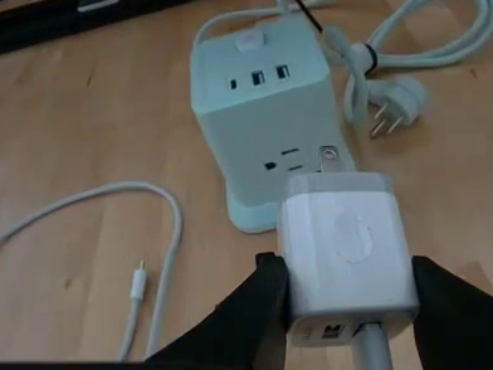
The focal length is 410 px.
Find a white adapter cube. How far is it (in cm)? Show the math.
Position in the image: (263, 97)
Opposite edges: (209, 144), (334, 102)
Size in the image = sqrt((334 - 209)^2 + (144 - 102)^2) = 132 px
Physical size ≈ 6.5 cm
Depth = focal length * physical size / size in the image = 410 * 6.5 / 132 = 20.2 cm
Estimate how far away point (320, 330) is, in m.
0.10
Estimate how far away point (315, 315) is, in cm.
9.3
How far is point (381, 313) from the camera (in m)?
0.09
